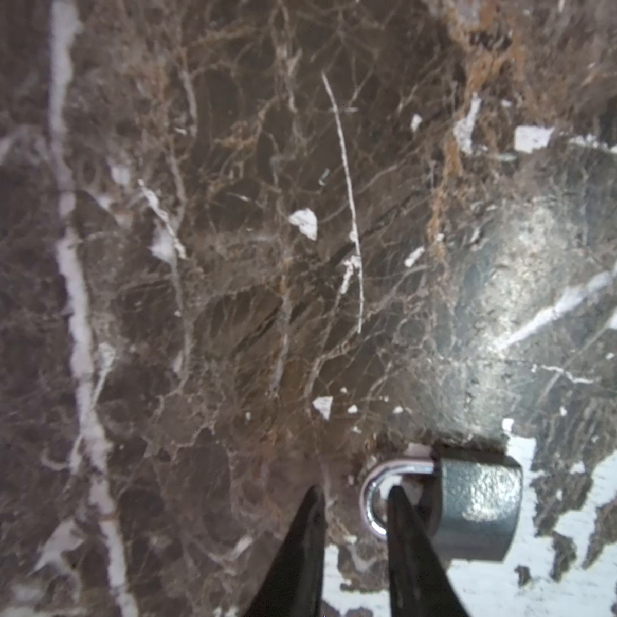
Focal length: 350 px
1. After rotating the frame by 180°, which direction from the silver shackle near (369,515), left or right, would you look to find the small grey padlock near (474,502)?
left
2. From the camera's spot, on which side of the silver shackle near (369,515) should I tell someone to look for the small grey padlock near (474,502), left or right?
right
